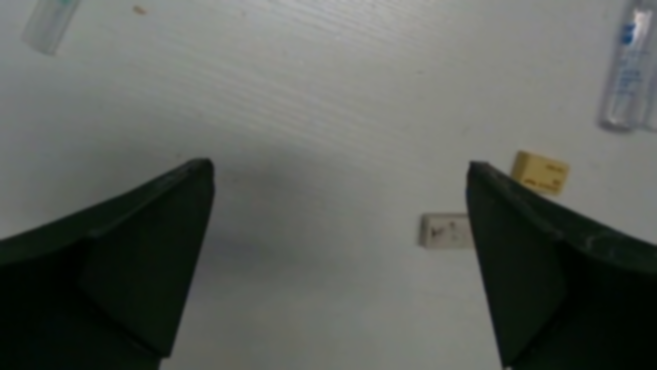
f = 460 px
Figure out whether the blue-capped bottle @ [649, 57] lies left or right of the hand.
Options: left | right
right
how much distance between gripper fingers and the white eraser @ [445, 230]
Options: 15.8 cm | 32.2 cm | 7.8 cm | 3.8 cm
15.8 cm
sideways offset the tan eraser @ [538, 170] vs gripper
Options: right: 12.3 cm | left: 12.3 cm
right: 12.3 cm
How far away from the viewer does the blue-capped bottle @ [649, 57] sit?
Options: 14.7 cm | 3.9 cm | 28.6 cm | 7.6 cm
28.6 cm
